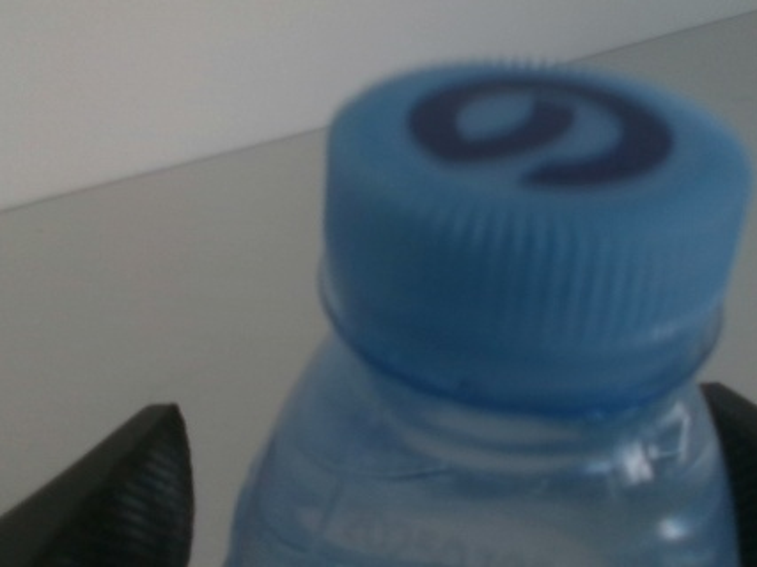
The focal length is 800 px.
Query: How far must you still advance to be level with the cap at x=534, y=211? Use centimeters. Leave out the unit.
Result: 23
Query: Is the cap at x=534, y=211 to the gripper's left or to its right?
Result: right
